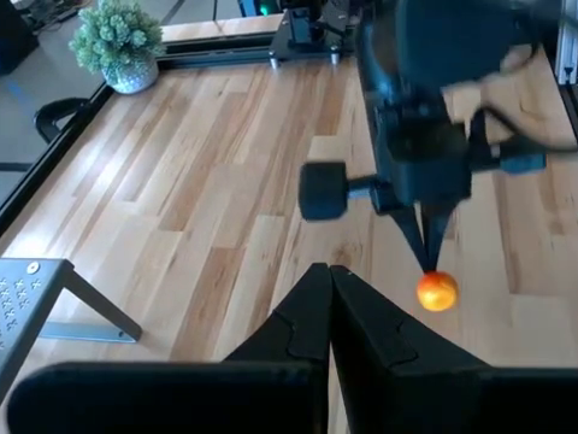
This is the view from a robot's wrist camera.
By my estimate, the point at (282,71) is 67.9 centimeters from the camera.
The Euclidean distance from the point at (395,86) to the point at (436,71) measures 6.4 centimeters.
Between the point at (65,355) and the point at (349,68), the nearer to the camera turns out to be the point at (65,355).
